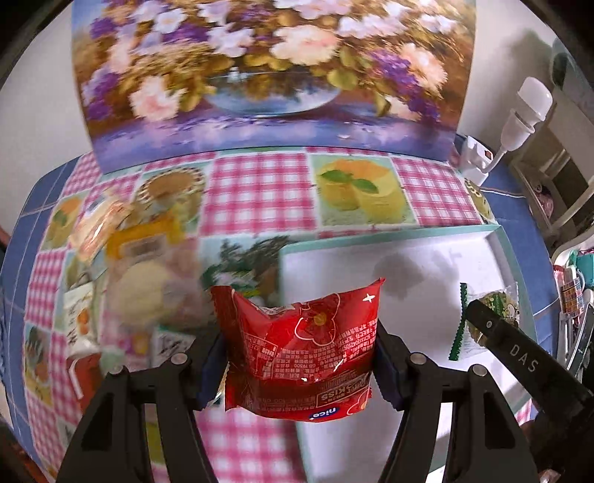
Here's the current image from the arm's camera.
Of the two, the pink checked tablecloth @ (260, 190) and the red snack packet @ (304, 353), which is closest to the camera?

red snack packet

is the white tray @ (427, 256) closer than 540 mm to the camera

yes

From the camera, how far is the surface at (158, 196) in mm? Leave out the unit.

248

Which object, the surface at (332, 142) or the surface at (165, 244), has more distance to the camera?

surface at (332, 142)

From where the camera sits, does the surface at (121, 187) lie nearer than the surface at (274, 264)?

no

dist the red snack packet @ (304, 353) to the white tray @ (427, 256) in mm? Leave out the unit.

195

